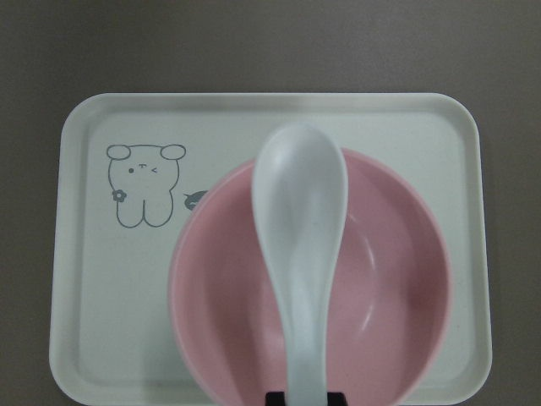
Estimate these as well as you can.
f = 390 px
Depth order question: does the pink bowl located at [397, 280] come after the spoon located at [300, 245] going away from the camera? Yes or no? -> Yes
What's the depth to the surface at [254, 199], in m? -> About 0.185 meters
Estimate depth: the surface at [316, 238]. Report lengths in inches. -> About 6.7 inches
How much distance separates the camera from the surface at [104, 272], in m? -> About 0.284 meters
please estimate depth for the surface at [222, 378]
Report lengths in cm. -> About 20.6 centimeters
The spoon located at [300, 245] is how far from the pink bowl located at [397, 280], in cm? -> About 9.8 centimeters
